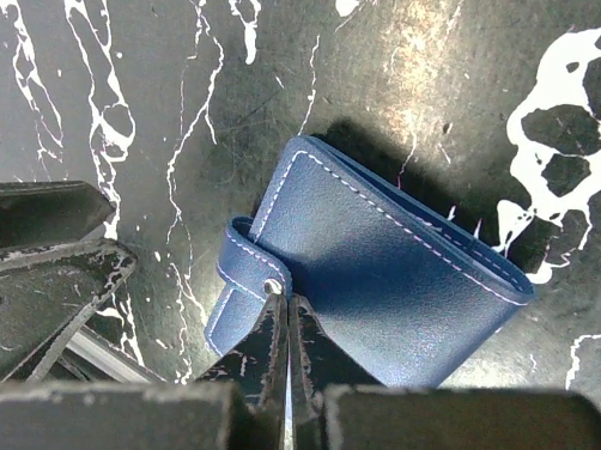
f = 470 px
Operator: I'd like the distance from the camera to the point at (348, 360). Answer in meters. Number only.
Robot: 0.092
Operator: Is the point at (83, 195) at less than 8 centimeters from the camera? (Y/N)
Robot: N
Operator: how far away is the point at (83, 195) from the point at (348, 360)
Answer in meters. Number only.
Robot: 0.108
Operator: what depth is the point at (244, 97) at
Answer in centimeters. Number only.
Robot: 15.2
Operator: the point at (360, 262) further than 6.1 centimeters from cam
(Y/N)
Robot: Y
